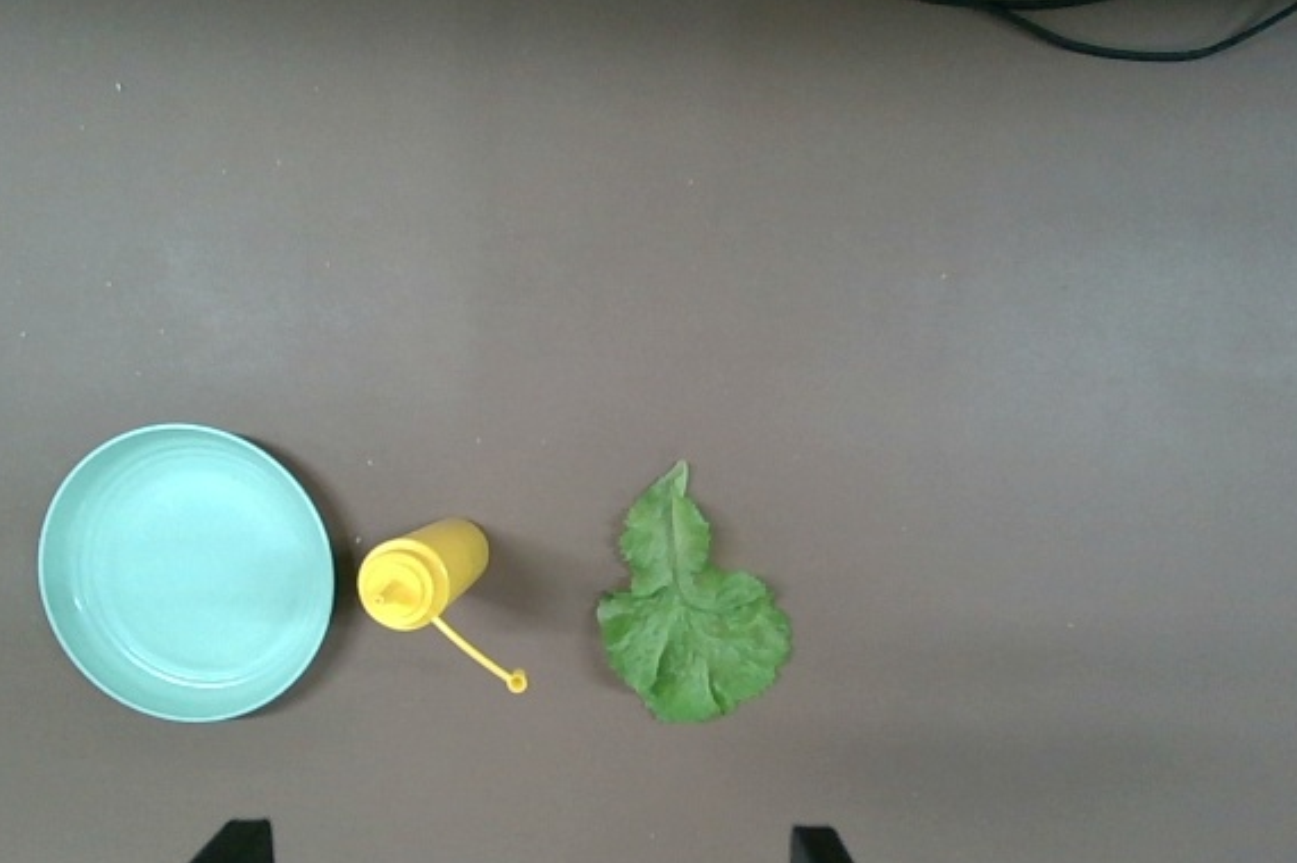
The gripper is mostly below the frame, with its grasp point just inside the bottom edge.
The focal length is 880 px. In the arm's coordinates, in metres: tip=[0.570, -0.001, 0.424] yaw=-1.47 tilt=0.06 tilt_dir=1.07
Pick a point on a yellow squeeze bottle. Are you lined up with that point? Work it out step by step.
Yellow squeeze bottle: pixel (419, 573)
Where the gripper would land: (605, 561)
Error right in the picture: about -0.088 m
Error up in the picture: about 0.013 m
Picture right, in the arm's axes = (cos(yaw), sin(yaw)) = (cos(-1.47), sin(-1.47)) = (0.101, -0.995)
Picture up, in the arm's axes = (-sin(yaw), cos(yaw)) = (0.995, 0.101)
Move = error right * picture right + error up * picture up = -0.088 * (0.101, -0.995) + 0.013 * (0.995, 0.101) = (0.004, 0.089) m
New position = tip + move = (0.570, -0.001) + (0.004, 0.089) = (0.574, 0.088) m
Distance to move = sqrt(0.004^2 + 0.089^2) = 0.089 m
Lined up (within 0.02 m)? 0.089 >= 0.02, so no
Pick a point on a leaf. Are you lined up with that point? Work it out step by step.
Leaf: pixel (696, 634)
Where the gripper would land: (605, 561)
Error right in the picture: about 0.060 m
Error up in the picture: about -0.047 m
Picture right, in the arm's axes = (cos(yaw), sin(yaw)) = (cos(-1.47), sin(-1.47)) = (0.101, -0.995)
Picture up, in the arm's axes = (-sin(yaw), cos(yaw)) = (0.995, 0.101)
Move = error right * picture right + error up * picture up = 0.060 * (0.101, -0.995) + (-0.047) * (0.995, 0.101) = (-0.041, -0.064) m
New position = tip + move = (0.570, -0.001) + (-0.041, -0.064) = (0.529, -0.065) m
Distance to move = sqrt((-0.041)^2 + (-0.064)^2) = 0.076 m
Lined up (within 0.02 m)? 0.076 >= 0.02, so no
